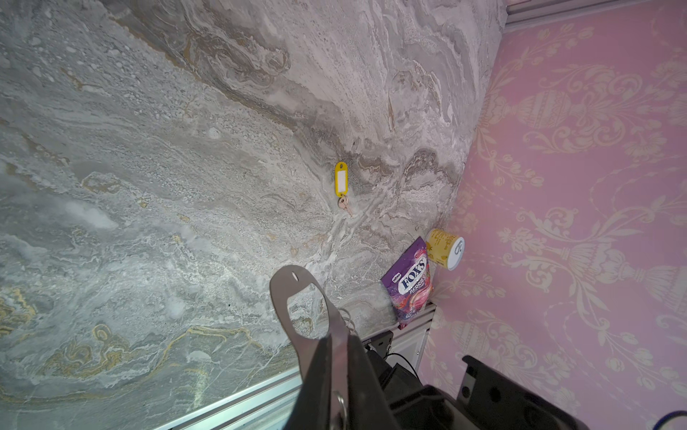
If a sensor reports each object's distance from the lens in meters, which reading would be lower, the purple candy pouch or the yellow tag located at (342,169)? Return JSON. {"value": "the yellow tag"}
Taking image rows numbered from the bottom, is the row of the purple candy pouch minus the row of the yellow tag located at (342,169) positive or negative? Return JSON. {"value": "negative"}
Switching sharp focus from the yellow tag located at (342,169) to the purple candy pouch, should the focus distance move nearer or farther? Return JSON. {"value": "farther"}
